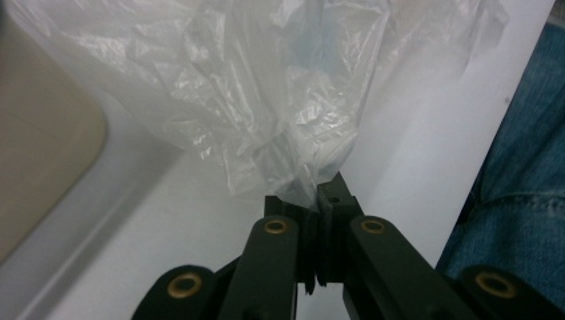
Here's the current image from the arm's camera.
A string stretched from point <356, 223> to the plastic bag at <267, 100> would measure 6.5 cm.
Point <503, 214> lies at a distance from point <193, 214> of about 20.1 cm.
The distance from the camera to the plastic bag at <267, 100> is 11.8 cm.
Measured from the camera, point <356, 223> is 7.4 cm away.
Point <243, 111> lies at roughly 12.2 cm from the camera.
